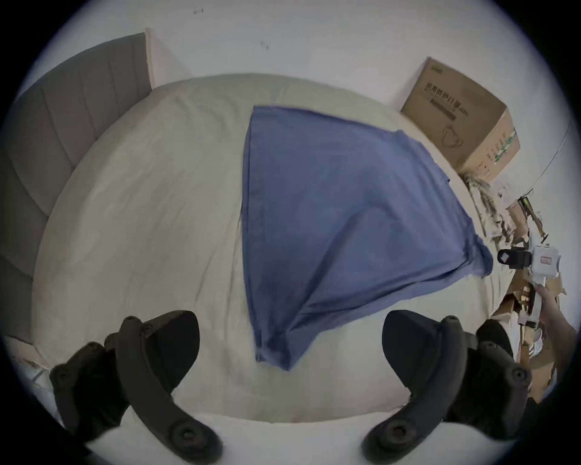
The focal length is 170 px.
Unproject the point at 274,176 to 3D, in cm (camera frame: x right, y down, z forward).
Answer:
(-2.4, -8.3, 24.3)

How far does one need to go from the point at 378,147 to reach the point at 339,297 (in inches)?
15.22

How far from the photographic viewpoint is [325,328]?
0.156m

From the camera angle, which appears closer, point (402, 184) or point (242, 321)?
point (242, 321)

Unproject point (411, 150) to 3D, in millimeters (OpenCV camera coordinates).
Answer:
(404, -275, 438)

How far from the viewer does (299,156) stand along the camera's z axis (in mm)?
277

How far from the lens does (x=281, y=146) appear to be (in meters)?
0.283

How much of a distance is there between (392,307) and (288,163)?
25.9 centimetres

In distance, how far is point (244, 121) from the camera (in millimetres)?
310

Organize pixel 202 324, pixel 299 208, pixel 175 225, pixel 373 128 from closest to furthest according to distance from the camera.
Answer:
pixel 202 324 → pixel 175 225 → pixel 299 208 → pixel 373 128

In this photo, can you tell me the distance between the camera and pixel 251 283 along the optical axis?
0.545 ft

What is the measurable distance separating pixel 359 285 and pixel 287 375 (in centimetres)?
12.7

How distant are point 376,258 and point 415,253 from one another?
0.089 m

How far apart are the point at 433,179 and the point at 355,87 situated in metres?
0.735

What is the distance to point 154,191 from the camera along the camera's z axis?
0.195 meters

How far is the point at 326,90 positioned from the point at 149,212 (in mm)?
803

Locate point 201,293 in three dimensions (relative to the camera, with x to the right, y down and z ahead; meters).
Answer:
(-0.089, 0.060, 0.151)

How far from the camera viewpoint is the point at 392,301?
0.186 metres

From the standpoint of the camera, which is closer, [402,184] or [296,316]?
[296,316]

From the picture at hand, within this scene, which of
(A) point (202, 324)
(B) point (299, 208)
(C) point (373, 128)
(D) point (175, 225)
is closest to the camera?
(A) point (202, 324)

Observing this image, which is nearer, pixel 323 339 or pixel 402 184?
pixel 323 339

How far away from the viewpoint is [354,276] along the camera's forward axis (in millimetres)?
189

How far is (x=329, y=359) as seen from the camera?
144mm
